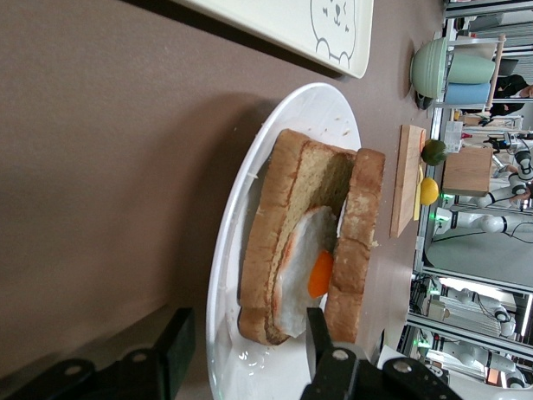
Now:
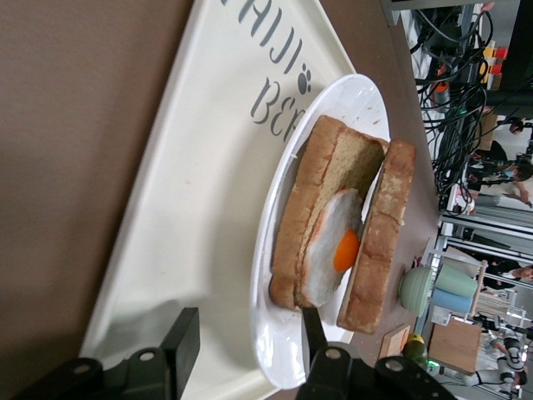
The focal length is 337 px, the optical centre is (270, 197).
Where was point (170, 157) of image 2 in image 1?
out of view
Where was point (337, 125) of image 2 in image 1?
moved
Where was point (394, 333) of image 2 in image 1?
[411, 126]
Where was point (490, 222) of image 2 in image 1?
[503, 0]
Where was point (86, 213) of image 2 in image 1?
out of view
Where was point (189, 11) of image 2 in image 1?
out of view
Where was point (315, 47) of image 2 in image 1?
out of view
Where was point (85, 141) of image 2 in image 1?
out of view
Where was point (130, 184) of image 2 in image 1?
out of view
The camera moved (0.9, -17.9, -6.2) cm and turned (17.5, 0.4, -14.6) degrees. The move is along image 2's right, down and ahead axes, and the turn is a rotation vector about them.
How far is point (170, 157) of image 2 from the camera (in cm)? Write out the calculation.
Same point in image 1: out of view, so can't triangulate
Depth: about 14.7 cm
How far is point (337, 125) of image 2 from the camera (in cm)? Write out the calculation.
Same point in image 1: it moved, so can't triangulate
Depth: about 20.9 cm
